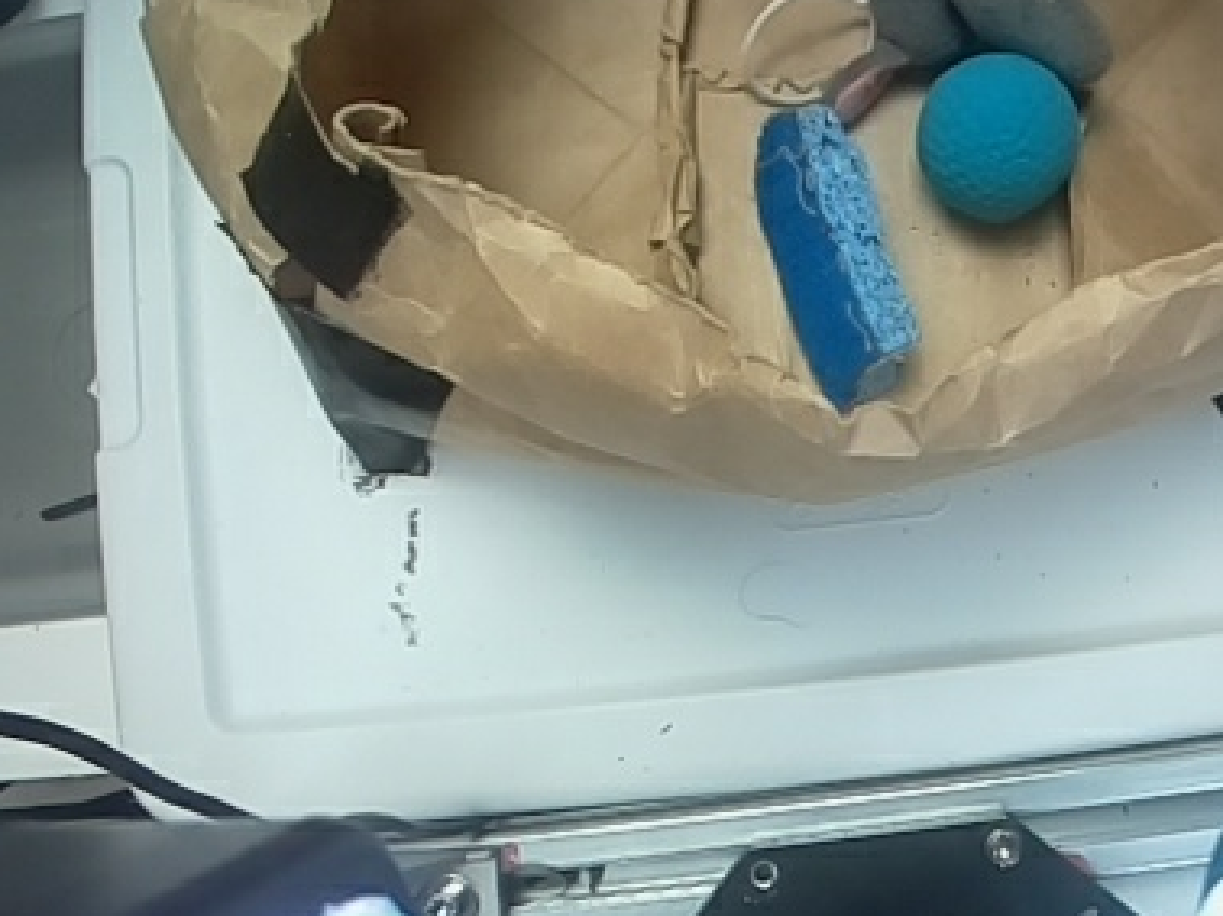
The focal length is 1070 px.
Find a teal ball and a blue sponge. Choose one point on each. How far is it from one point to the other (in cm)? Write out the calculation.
Teal ball: pixel (1001, 124), depth ≈ 25.3 cm
Blue sponge: pixel (859, 331), depth ≈ 25.6 cm
Offset across the image ≈ 6.0 cm
Depth offset = 25.6 − 25.3 = 0.3 cm
Total distance = √(offset across the image² + depth offset²) = √(6.0² + 0.3²) = 6.0 cm
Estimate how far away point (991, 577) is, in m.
0.273
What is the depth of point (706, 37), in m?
0.286
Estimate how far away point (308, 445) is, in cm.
28.1
